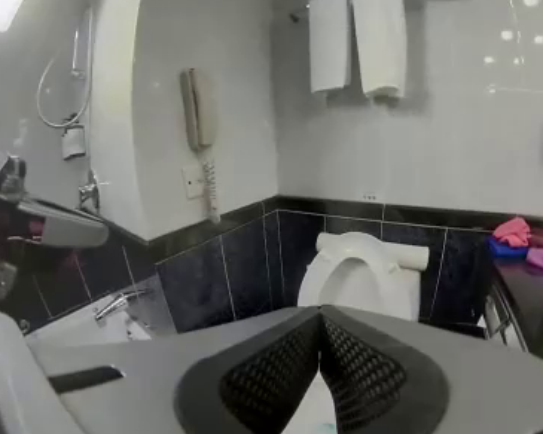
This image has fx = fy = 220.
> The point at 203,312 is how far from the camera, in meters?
0.73
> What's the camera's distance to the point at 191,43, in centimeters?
53
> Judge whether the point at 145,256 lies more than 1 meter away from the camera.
No.
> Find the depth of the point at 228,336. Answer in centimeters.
9
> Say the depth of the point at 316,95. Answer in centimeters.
76
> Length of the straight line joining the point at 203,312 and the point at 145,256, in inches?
11
